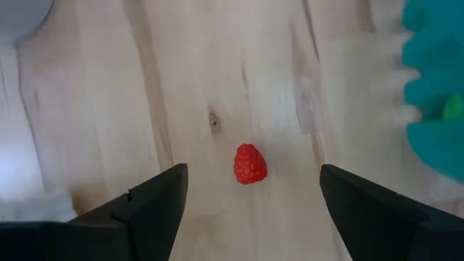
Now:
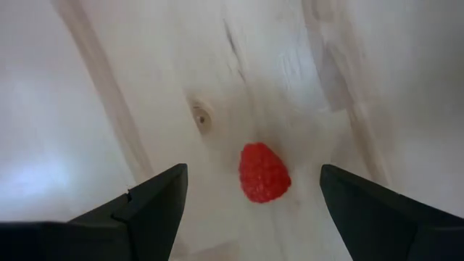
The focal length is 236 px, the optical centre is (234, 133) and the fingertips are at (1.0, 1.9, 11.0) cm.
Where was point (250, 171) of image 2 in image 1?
[241, 161]
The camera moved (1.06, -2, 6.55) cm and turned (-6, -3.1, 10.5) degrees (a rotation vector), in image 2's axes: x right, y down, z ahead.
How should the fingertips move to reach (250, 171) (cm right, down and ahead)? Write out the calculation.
In image 1: (241, 161)
Lens distortion: small
Without the rotation = (241, 161) rotated by (6, 3.1, -10.5) degrees = (256, 133)
Disparity in y = 133 - 171 = -38 px
Pixels from centre = 133 - 133 = 0 px
Depth = (focal length · move down - pixels from centre · move ahead) / disparity = (236 · (-2) - 0 · 6.55) / (-38) = (-472 - 0) / (-38) = -472 / (-38) = 12.4 cm
Right of the camera = (x - centre x) · depth / focal length = (250 - 234) · 12.4 / 236 = 0.8 cm
Down from the camera = (y - centre y) · depth / focal length = (171 - 133) · 12.4 / 236 = 2.0 cm
From the fingertips = (right, down, depth) - fingertips = (0.8, 2.0, 12.4) - (1.0, 1.9, 11.0) = (-0.2, 0.1, 1.4) cm
Is that point where the fingertips would close? maybe
